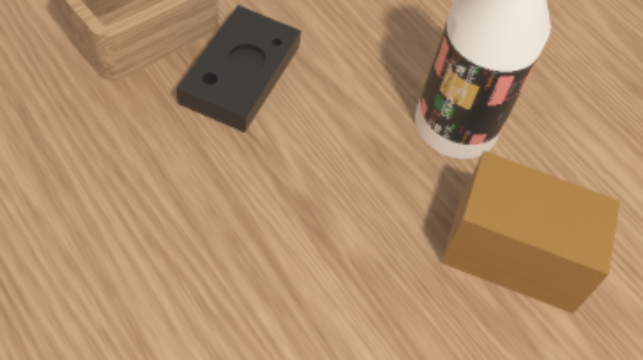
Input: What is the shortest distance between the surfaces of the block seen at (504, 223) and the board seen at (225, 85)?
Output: ~13.1 cm
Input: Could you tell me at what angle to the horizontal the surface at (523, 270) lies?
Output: ~90 deg
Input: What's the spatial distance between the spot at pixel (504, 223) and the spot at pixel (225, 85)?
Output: ~18.1 cm
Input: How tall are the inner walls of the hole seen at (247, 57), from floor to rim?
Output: ~0.4 cm
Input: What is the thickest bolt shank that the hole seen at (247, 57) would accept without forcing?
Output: ~2.2 cm
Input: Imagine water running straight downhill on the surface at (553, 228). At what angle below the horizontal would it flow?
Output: ~0 deg
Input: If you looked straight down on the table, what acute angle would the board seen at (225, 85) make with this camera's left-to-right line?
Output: ~66 deg
